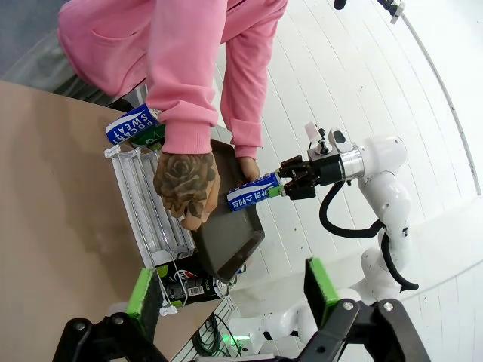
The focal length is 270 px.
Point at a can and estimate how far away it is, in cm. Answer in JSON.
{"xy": [253, 194], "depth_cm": 63.6}
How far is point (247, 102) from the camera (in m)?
0.741
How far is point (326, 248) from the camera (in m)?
2.016
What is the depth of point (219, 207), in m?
0.636
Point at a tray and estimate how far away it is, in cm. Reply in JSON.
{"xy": [226, 238], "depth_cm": 63.3}
